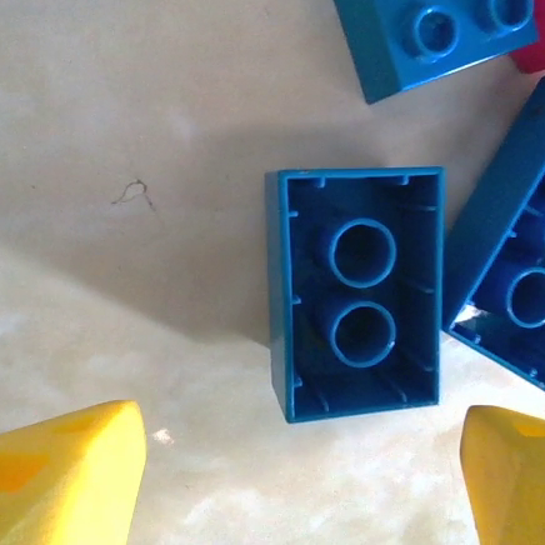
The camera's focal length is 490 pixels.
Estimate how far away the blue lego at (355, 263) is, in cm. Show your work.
Actual size ≈ 4.7 cm
Edges: (354, 169), (359, 413)
Size in pixels = √((359 − 354)² + (413 − 169)²) = 244 px
Distance from the camera = focal length × actual size ÷ size in pixels = 490 × 4.7 ÷ 244 = 9.4 cm
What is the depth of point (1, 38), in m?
0.095
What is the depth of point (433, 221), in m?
0.094
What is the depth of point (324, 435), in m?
0.120
